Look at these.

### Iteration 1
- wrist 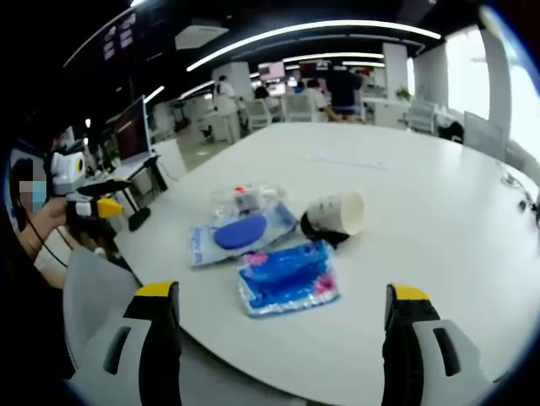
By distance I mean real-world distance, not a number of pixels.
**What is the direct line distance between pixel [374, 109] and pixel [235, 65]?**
3.61 meters


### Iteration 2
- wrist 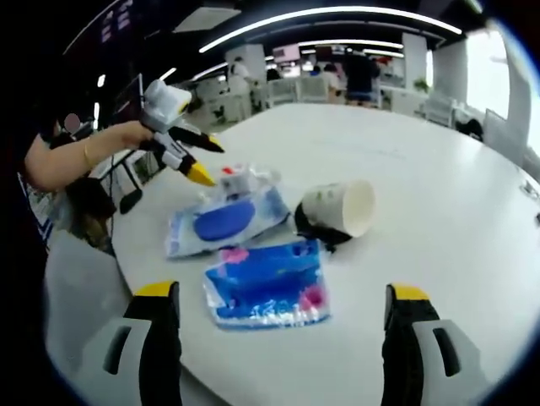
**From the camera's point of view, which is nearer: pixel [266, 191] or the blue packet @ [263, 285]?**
the blue packet @ [263, 285]

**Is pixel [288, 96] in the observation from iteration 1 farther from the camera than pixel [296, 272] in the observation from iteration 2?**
yes

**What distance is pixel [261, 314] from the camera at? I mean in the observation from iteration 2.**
0.17 meters


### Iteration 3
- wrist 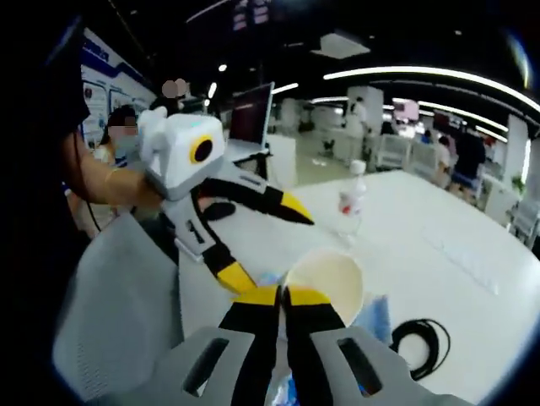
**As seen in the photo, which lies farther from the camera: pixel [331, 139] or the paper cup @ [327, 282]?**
pixel [331, 139]

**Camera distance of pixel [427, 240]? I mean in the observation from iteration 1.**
0.24 meters

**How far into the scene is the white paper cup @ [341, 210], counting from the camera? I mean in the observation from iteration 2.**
0.18 meters

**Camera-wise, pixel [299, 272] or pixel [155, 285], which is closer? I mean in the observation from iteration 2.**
pixel [155, 285]

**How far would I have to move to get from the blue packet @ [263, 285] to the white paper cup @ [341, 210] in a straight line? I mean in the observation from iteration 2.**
0.12 meters

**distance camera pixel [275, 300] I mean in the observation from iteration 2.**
0.18 meters

